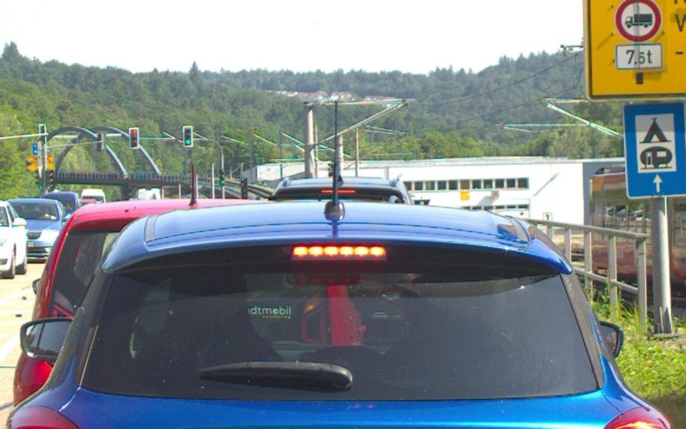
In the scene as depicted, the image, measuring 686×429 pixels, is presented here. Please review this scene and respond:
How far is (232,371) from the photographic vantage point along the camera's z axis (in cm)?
653

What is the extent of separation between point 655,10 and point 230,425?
47.1 ft

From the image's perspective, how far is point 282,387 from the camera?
647 cm

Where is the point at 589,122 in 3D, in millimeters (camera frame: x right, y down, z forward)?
(1950, -727, 19367)

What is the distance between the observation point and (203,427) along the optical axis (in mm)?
5284

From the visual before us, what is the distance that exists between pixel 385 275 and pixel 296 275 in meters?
0.20

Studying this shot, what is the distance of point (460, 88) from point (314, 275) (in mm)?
13957

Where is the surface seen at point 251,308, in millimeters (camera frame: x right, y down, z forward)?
(-238, 243, 6339)

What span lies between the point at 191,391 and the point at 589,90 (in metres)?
14.1

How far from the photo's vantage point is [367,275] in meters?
5.57

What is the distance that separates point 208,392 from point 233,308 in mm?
811

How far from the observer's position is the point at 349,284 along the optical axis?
222 inches

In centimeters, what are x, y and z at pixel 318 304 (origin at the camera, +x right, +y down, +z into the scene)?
(-5, 20, 538)

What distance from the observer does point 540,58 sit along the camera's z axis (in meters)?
19.3

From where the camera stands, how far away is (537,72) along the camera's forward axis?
19.5 m

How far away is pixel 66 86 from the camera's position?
5.30 meters

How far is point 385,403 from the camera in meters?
5.28
